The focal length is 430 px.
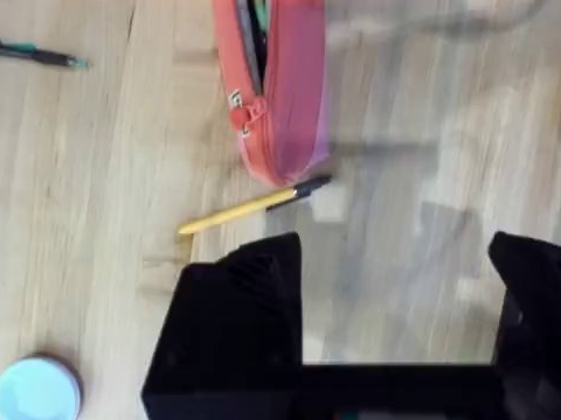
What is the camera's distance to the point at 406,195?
1.237ft

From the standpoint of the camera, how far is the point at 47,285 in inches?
16.49

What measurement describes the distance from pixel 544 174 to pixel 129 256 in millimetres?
383

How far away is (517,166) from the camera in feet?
1.20

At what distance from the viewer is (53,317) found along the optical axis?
42.0cm

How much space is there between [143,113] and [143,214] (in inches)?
3.67

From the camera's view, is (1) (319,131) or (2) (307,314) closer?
(1) (319,131)

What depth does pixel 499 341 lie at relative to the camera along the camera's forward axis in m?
0.37

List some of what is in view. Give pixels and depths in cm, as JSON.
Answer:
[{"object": "zipper", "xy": [241, 111], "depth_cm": 30.0}]

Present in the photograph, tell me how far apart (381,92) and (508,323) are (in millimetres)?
234

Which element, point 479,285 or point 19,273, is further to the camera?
point 19,273

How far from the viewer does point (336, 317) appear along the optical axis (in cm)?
38.8

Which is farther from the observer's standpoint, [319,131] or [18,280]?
[18,280]

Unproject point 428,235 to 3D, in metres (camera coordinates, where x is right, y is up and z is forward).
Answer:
(0.133, -0.023, 0.376)

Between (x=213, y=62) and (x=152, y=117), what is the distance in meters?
0.08

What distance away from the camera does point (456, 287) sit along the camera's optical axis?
37.5cm

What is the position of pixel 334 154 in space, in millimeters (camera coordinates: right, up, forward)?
(49, 50, 383)

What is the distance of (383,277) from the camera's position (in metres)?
0.38
